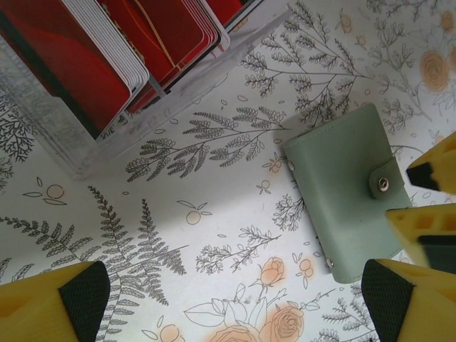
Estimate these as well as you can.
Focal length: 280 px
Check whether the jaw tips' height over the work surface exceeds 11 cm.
No.
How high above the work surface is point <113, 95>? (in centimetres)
Around 4.8 cm.
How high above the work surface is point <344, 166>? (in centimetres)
Around 1.9 cm.
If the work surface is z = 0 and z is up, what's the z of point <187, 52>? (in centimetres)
Around 5.4 cm.
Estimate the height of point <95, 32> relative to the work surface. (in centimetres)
Around 5.6 cm.
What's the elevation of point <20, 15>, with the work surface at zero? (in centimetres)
Around 4.1 cm.
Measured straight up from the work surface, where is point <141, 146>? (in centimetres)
Around 0.0 cm.
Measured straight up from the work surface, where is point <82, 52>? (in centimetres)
Around 5.1 cm.
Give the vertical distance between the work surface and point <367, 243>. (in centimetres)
Around 1.8 cm.
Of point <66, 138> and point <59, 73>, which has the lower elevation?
Point <66, 138>.
